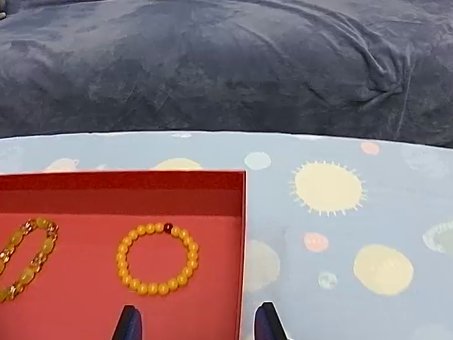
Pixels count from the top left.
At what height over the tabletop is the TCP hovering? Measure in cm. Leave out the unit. 10.2
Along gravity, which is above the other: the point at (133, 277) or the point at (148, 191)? point at (148, 191)
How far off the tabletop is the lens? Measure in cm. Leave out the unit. 22.3
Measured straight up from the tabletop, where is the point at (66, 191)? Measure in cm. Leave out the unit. 3.0
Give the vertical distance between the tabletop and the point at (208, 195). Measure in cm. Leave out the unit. 2.6
